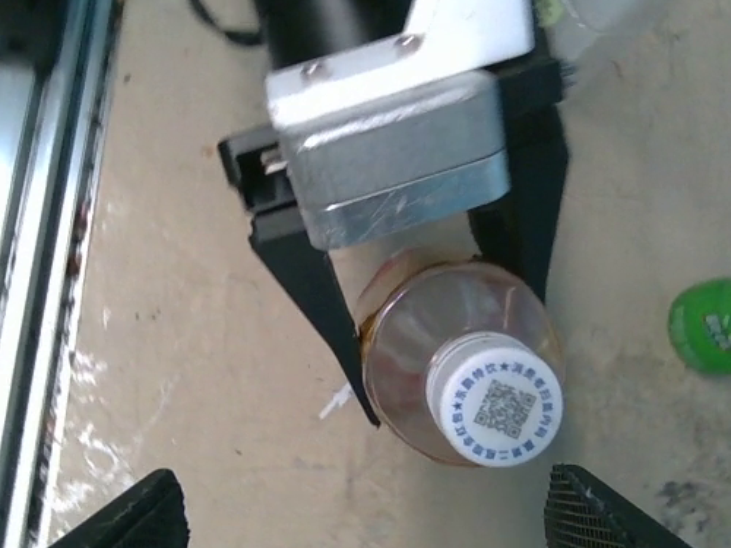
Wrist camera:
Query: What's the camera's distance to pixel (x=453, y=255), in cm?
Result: 18.4 centimeters.
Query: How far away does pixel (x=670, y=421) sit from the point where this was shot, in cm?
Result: 39.7 centimeters.
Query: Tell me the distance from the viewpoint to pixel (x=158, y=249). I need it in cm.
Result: 33.6 centimeters.
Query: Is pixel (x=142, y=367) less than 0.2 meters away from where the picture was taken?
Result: No.
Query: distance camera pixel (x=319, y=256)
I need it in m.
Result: 0.168 meters.
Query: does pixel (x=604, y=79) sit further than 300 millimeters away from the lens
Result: Yes.
